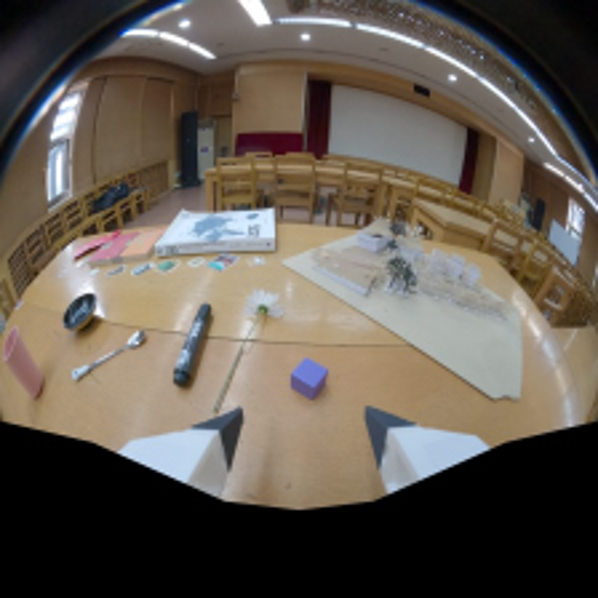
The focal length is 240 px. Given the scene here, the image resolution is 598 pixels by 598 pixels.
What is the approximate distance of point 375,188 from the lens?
1.983 m

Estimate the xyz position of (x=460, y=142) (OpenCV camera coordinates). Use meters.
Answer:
(4.826, -4.730, 4.319)

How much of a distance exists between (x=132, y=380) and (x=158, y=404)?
5.7 centimetres

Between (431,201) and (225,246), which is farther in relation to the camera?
(431,201)

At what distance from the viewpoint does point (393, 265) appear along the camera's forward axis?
0.382 m

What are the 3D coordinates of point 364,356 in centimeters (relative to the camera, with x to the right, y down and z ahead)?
(8.5, 7.3, 29.2)

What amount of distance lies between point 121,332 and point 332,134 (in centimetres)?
680.9

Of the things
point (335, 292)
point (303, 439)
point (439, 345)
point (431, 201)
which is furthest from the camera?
point (431, 201)

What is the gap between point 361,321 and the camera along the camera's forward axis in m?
0.344

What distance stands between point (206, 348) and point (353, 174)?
2.154m

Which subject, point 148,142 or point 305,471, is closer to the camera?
point 305,471

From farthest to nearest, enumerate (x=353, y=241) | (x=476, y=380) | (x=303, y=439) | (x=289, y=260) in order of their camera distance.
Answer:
(x=353, y=241), (x=289, y=260), (x=476, y=380), (x=303, y=439)

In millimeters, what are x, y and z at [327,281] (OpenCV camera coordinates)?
(50, -34, 420)

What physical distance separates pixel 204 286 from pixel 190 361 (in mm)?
177

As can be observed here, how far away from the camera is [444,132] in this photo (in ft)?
14.054

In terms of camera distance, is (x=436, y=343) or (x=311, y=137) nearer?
(x=436, y=343)

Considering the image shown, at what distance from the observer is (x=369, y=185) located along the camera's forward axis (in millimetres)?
1920

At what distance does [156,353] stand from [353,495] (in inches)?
11.37

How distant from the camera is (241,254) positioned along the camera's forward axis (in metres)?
0.485

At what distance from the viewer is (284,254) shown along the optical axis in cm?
49.3

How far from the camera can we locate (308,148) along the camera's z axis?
17.972ft

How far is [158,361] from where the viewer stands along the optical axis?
10.14 inches

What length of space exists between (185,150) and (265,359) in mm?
6232
